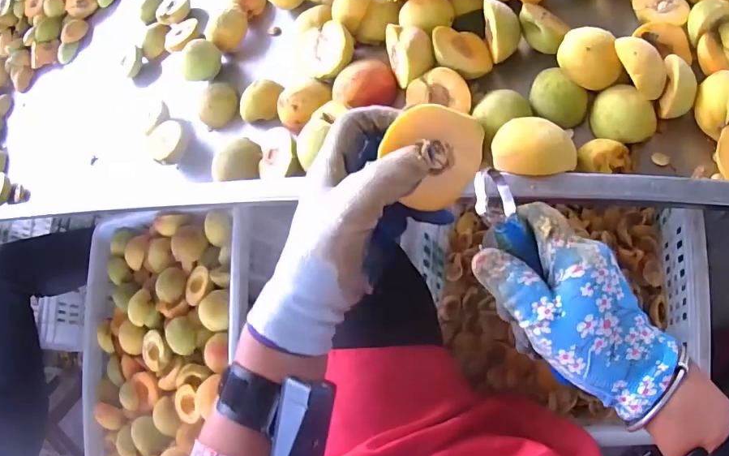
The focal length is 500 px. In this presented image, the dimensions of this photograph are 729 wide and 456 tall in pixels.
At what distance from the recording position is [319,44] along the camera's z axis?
517mm

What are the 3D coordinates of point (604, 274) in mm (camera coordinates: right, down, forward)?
(130, 24, 248)

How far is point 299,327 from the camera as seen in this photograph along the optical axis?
0.315m

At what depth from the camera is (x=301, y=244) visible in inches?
12.16

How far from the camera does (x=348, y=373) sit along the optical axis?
44.2 cm

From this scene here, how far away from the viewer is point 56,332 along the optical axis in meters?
0.891

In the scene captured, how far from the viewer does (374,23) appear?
51.8 cm

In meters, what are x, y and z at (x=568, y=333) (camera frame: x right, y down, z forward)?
(0.108, 0.055, 0.244)

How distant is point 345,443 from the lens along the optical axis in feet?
1.427

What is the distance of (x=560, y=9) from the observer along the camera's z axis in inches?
18.50

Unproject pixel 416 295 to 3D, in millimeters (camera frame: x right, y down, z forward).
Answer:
(53, 69, 505)

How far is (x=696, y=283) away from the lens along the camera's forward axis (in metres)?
0.460
